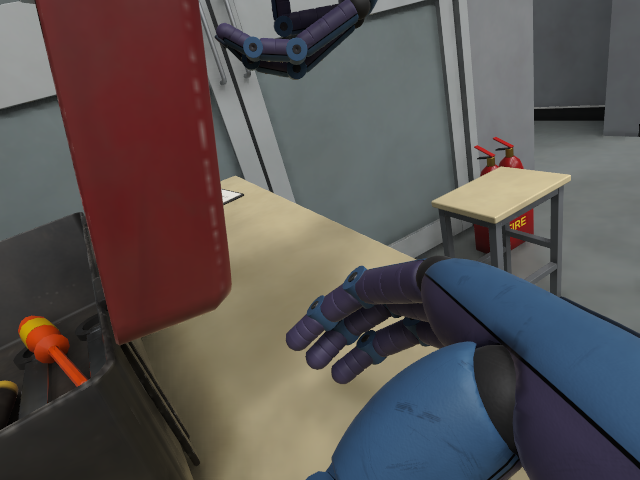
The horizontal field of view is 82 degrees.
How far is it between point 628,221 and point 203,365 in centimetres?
190.0

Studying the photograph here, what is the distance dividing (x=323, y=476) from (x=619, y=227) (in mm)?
1933

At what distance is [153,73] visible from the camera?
0.444 ft

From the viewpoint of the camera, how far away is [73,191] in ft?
3.467

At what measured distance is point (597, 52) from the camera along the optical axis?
103.90 inches

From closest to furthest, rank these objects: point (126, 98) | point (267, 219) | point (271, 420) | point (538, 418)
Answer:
point (538, 418) < point (126, 98) < point (271, 420) < point (267, 219)

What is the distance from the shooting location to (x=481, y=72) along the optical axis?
1.596m

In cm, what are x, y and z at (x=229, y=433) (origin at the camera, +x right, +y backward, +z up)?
(-6.3, -25.9, -13.6)

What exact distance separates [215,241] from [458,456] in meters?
0.125

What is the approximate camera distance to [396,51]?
1.417 m

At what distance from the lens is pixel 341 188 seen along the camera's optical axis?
4.822 ft

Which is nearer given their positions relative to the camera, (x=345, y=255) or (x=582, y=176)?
(x=345, y=255)

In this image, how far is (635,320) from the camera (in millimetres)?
1124

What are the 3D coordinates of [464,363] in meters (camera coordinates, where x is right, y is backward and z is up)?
(0.032, -0.081, -0.027)

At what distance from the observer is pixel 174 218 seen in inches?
5.95

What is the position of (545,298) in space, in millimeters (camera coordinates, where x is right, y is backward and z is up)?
(53, -87, -14)

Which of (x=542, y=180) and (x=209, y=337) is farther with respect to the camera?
(x=542, y=180)

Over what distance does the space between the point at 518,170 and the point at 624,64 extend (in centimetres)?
178.9

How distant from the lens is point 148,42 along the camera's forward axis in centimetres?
13.2

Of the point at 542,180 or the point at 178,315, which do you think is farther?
the point at 542,180

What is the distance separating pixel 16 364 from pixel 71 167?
820 millimetres

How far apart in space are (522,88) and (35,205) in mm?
1982

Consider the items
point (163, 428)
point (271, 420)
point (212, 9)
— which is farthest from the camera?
point (212, 9)
